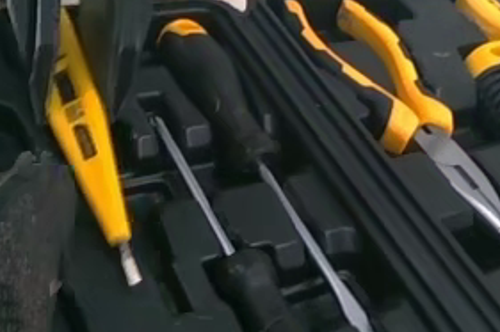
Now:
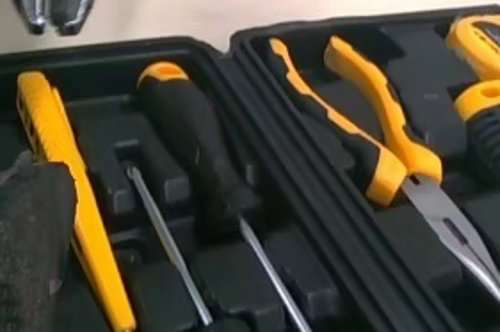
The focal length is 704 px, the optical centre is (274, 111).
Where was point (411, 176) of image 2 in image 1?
[423, 126]
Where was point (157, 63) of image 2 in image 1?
[177, 19]
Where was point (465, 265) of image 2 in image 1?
[475, 208]
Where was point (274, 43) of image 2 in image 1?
[290, 3]
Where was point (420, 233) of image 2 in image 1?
[433, 178]
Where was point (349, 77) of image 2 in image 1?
[362, 35]
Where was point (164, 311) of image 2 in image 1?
[189, 243]
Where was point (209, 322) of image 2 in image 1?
[232, 253]
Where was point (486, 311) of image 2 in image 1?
[496, 249]
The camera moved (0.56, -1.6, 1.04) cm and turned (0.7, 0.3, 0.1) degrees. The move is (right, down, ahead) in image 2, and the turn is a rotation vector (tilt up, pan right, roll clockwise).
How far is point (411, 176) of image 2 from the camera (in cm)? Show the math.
In image 1: (423, 126)
Lens distortion: small
Corrected for the turn = (423, 126) rotated by (-0.7, -0.3, -0.1) degrees = (419, 134)
Disparity in y = 134 − 176 = -42 px
Pixels from centre = 134 − 111 = 23 px
Depth = (focal length × move down − pixels from centre × move ahead) ÷ disparity = (704 × (-1.6) − 23 × 1.04) ÷ (-42) = (-1126.4 − 23.92) ÷ (-42) = -1150.32 ÷ (-42) = 27.4 cm
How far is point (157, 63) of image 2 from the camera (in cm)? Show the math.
In image 1: (177, 19)
Lens distortion: small
Corrected for the turn = (177, 19) rotated by (-0.7, -0.3, -0.1) degrees = (173, 28)
Disparity in y = 28 − 63 = -35 px
Pixels from centre = 28 − 111 = -83 px
Depth = (focal length × move down − pixels from centre × move ahead) ÷ disparity = (704 × (-1.6) − (-83) × 1.04) ÷ (-35) = (-1126.4 − (-86.32)) ÷ (-35) = -1040.08 ÷ (-35) = 29.7 cm
